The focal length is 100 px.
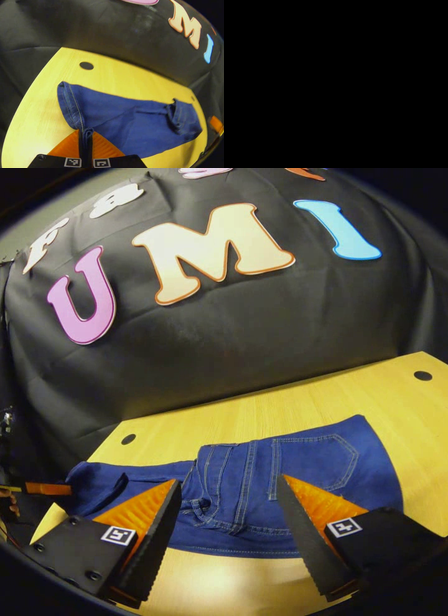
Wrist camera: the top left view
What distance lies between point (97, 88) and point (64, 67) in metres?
0.145

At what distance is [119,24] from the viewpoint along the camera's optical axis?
0.334 meters

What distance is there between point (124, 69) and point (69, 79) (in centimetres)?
27.0

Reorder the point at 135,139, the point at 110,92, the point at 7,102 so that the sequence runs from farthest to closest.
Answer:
the point at 7,102 > the point at 110,92 > the point at 135,139

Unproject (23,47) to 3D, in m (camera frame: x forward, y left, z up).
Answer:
(0.304, 0.400, 0.219)

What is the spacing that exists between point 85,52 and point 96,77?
180 millimetres

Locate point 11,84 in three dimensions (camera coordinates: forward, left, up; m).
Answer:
(0.375, 0.615, 0.017)

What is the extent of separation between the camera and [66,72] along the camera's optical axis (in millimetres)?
296

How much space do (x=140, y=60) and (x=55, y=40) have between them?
1.371ft

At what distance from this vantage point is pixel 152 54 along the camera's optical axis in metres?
0.464

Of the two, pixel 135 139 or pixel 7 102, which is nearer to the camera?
pixel 135 139

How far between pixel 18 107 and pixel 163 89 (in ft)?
1.924

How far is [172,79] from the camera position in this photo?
0.624 metres

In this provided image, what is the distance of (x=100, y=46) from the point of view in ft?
1.361

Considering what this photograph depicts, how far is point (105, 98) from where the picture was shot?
258mm

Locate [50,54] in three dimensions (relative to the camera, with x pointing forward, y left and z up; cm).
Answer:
(38.9, 28.1, 17.2)

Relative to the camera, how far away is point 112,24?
0.331m

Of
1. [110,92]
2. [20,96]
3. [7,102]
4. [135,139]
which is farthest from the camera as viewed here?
[20,96]

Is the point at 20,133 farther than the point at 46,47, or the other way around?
the point at 46,47

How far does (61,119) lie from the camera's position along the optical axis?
0.175m

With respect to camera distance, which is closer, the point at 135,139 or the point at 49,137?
the point at 49,137

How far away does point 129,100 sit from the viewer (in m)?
0.290
